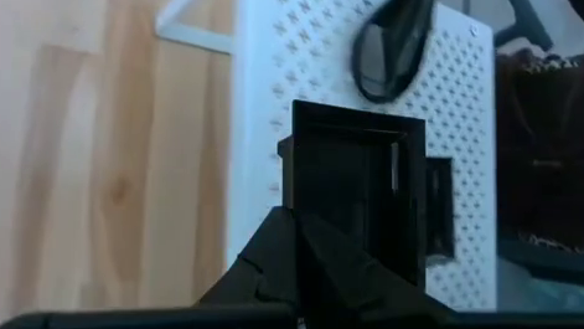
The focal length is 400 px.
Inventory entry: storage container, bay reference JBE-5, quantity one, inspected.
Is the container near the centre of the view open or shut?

Open at the top

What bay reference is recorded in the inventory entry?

JBE-5

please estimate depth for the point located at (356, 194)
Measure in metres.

roughly 0.139 m

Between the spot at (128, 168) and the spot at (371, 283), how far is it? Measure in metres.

roughly 0.268 m

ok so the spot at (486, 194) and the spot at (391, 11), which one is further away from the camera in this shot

the spot at (486, 194)

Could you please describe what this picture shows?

A dark gripper is positioned over a black open-topped container on a white perforated surface, with a wooden floor to the left.

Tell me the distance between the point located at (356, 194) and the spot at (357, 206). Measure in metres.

roughly 0.004 m

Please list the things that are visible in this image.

A black container, a dark looped object, a white perforated surface, a wooden floor and part of a dark gripper are visible.

